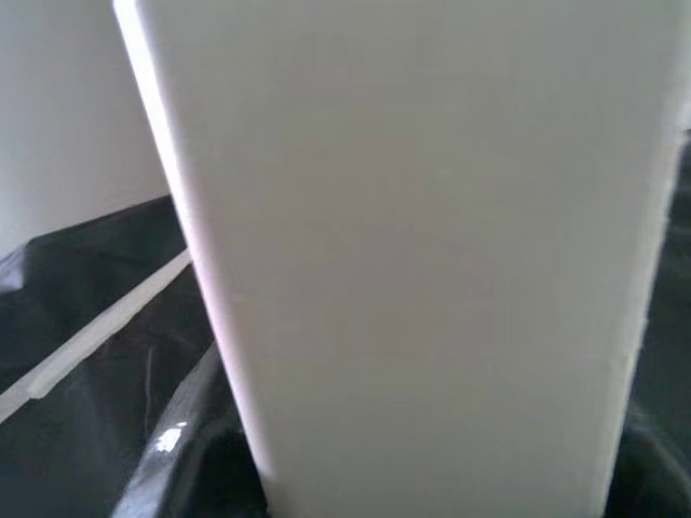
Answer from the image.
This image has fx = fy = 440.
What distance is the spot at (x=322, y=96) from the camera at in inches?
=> 1.7 inches
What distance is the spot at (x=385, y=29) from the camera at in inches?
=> 1.6 inches
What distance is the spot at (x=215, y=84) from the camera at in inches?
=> 1.7 inches
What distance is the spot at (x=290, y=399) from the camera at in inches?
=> 2.2 inches
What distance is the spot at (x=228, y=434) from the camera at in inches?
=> 2.3 inches
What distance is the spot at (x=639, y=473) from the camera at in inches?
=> 2.2 inches
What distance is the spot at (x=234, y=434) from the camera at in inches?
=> 2.3 inches
